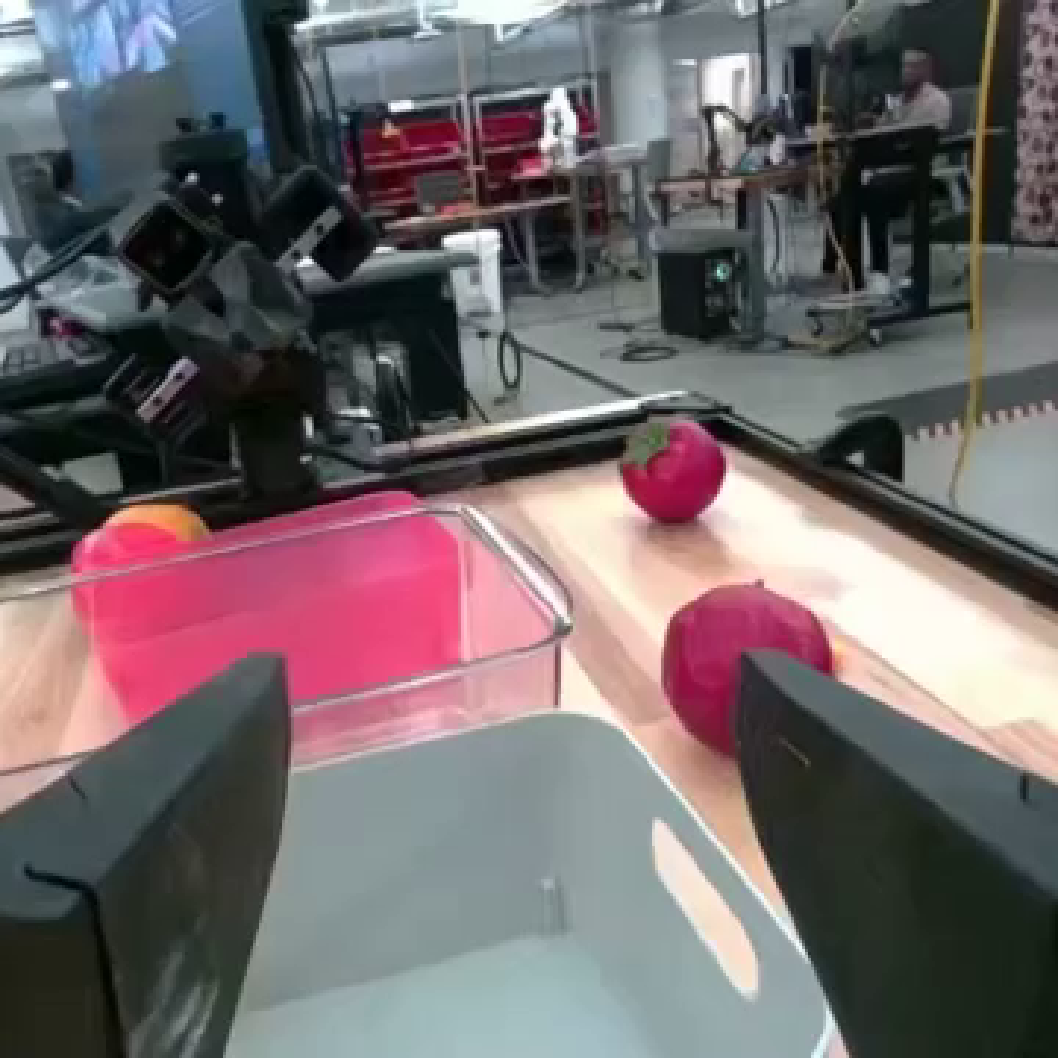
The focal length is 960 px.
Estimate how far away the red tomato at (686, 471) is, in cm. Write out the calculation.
True size ≈ 6.5 cm
Opposite edges: (621, 471), (724, 471)
Apparent size = 724 - 621 = 103 px
Distance = focal length * true size / apparent size = 960 * 6.5 / 103 = 60.6 cm
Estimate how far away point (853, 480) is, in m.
0.628
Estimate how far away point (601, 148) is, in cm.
494.9
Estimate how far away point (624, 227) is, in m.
5.111
